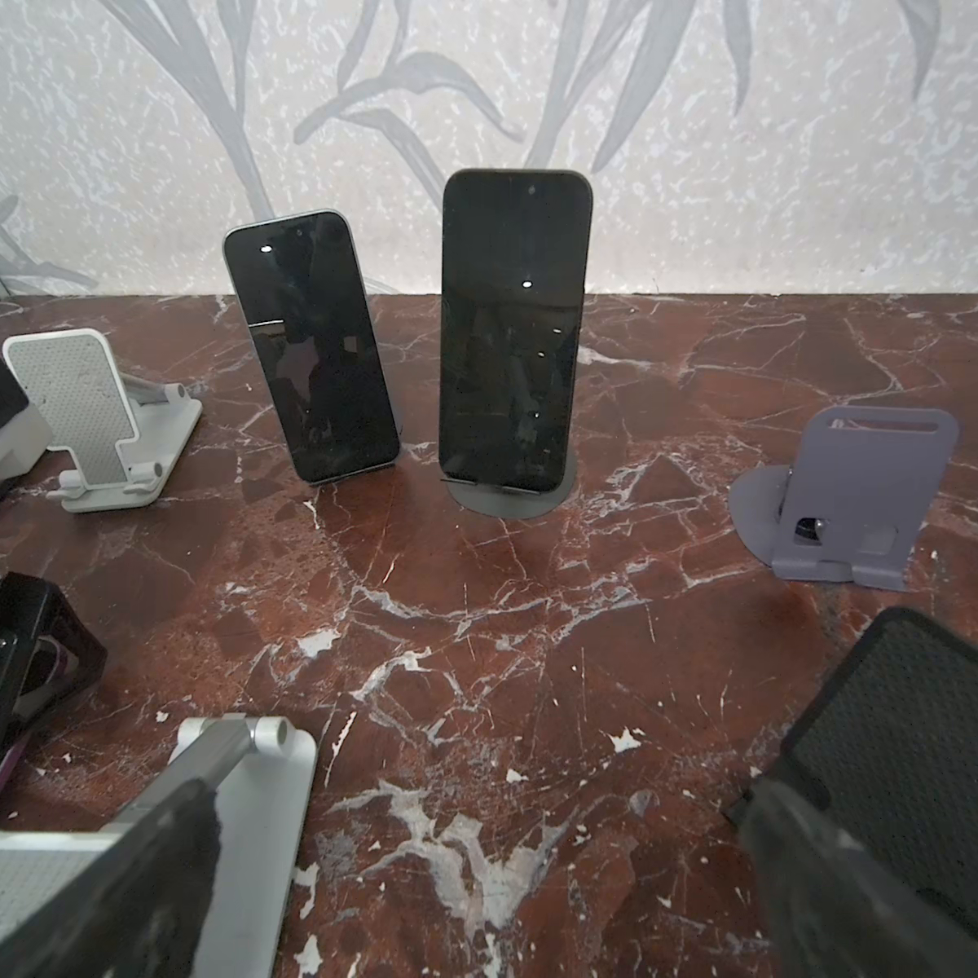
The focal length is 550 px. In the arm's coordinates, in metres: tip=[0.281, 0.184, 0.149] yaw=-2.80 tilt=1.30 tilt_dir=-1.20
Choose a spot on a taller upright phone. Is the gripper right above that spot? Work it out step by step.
Taller upright phone: at (517, 332)
Spot straight below the gripper: (521, 973)
Gap right in the image ≈ 0.021 m
Gap up in the image ≈ 0.218 m
Image right, in the arm's axes = (cos(yaw), sin(yaw)) = (cos(-2.80), sin(-2.80)) = (-0.942, -0.335)
Image up, in the arm's axes = (-sin(yaw), cos(yaw)) = (0.335, -0.942)
Move = gap right * image right + gap up * image up = 0.021 * (-0.942, -0.335) + 0.218 * (0.335, -0.942) = (0.053, -0.212) m
New position = tip + move = (0.281, 0.184) + (0.053, -0.212) = (0.334, -0.028) m
Distance to move = sqrt(0.053^2 + (-0.212)^2) = 0.219 m
Lined up (within 0.02 m)? 0.219 >= 0.02, so no
